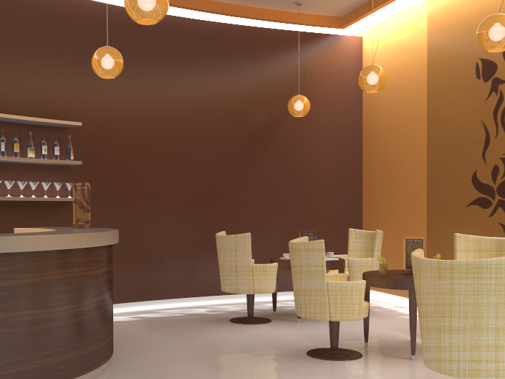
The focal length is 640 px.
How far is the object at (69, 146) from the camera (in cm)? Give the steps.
Endpoints: (69, 135), (70, 160)
Physical size ≈ 28.9 cm
Size in the image = √((70 − 69)² + (160 − 135)²) = 25 px
Distance from the camera = focal length × physical size ÷ size in the image = 640 × 28.9 ÷ 25 = 739.8 cm
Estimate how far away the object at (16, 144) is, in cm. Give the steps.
Endpoints: (15, 131), (15, 157)
Physical size ≈ 28.8 cm
Size in the image = 157 − 131 = 26 px
Distance from the camera = focal length × physical size ÷ size in the image = 640 × 28.8 ÷ 26 = 708.9 cm
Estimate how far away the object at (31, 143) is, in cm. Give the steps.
Endpoints: (30, 131), (30, 158)
Physical size ≈ 29.6 cm
Size in the image = 158 − 131 = 27 px
Distance from the camera = focal length × physical size ÷ size in the image = 640 × 29.6 ÷ 27 = 701.6 cm
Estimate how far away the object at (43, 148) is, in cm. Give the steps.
Endpoints: (44, 133), (44, 159)
Physical size ≈ 29.0 cm
Size in the image = 159 − 133 = 26 px
Distance from the camera = focal length × physical size ÷ size in the image = 640 × 29.0 ÷ 26 = 713.8 cm
